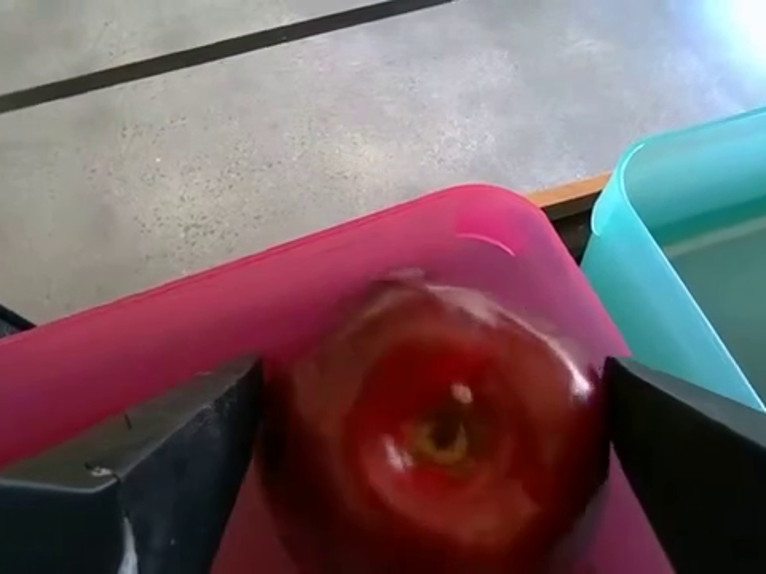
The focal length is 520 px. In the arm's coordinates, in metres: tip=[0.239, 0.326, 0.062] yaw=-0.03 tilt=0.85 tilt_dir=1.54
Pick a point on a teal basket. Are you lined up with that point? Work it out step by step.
Teal basket: at (731, 270)
Going straight down, the gripper lands at: (421, 382)
Error right in the picture ≈ 0.124 m
Error up in the picture ≈ 0.065 m
Picture right, in the arm's axes = (cos(yaw), sin(yaw)) = (cos(-0.03), sin(-0.03)) = (1.000, -0.030)
Picture up, in the arm's axes = (-sin(yaw), cos(yaw)) = (0.030, 1.000)
Move = error right × picture right + error up × picture up = 0.124 × (1.000, -0.030) + 0.065 × (0.030, 1.000) = (0.126, 0.061) m
Goal = tip + move = (0.239, 0.326) + (0.126, 0.061) = (0.365, 0.387) m
Length of the move = √(0.126² + 0.061²) = 0.140 m
Lined up (within 0.02 m)? 0.140 ≥ 0.02, so no
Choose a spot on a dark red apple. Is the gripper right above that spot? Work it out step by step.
Dark red apple: at (434, 455)
Going straight down, the gripper lands at: (421, 382)
Error right in the picture ≈ 0.001 m
Error up in the picture ≈ -0.018 m
Picture right, in the arm's axes = (cos(yaw), sin(yaw)) = (cos(-0.03), sin(-0.03)) = (1.000, -0.030)
Picture up, in the arm's axes = (-sin(yaw), cos(yaw)) = (0.030, 1.000)
Move = error right × picture right + error up × picture up = 0.001 × (1.000, -0.030) + (-0.018) × (0.030, 1.000) = (0.000, -0.018) m
Goal = tip + move = (0.239, 0.326) + (0.000, -0.018) = (0.239, 0.308) m
Length of the move = √(0.000² + (-0.018)²) = 0.018 m
Lined up (within 0.02 m)? 0.018 < 0.02, so yes
